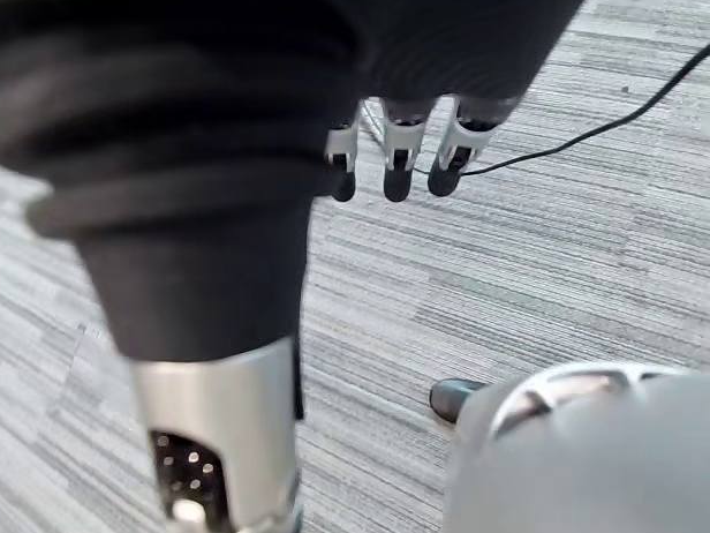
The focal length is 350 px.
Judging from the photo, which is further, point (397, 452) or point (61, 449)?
point (61, 449)

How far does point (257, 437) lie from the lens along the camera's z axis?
51mm

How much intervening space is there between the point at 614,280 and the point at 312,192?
2.008 feet

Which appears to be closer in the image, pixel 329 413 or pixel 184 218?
pixel 184 218

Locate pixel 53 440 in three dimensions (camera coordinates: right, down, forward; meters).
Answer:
(-0.709, 0.408, 0.766)

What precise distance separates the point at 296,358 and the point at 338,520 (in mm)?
636

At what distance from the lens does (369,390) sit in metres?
0.58

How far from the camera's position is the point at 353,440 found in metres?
0.57

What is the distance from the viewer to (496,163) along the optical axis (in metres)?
0.60

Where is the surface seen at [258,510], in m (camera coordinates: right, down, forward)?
(-0.015, 0.038, 0.053)

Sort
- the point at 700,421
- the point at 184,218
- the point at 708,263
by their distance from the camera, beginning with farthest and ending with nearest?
the point at 708,263 > the point at 700,421 > the point at 184,218

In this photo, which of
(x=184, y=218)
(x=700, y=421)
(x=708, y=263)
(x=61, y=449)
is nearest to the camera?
(x=184, y=218)

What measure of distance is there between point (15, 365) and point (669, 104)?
148.4cm

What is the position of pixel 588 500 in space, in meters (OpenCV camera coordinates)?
(0.100, 0.100, 0.148)

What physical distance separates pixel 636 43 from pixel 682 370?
51.4cm

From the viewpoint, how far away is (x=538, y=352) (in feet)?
1.74

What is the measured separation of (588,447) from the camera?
168mm

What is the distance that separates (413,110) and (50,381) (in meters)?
1.08

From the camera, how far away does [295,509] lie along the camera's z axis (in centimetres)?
6.0

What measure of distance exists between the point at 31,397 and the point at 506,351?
108.8cm

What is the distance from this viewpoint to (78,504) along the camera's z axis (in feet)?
2.33

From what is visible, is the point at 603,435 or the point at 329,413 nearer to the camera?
the point at 603,435

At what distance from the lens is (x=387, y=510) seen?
53.7cm
